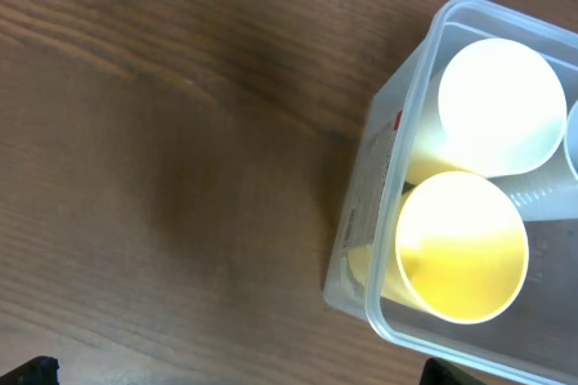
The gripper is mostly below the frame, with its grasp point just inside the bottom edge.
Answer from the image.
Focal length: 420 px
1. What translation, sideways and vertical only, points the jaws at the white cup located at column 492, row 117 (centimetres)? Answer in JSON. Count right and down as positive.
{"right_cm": 14.1, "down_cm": -2.9}
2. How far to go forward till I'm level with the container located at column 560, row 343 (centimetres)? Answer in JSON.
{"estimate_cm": 17.3}
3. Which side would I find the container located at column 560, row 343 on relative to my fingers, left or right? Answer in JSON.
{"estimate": "right"}
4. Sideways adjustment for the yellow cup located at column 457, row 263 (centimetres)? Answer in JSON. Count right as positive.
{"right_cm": 14.1}
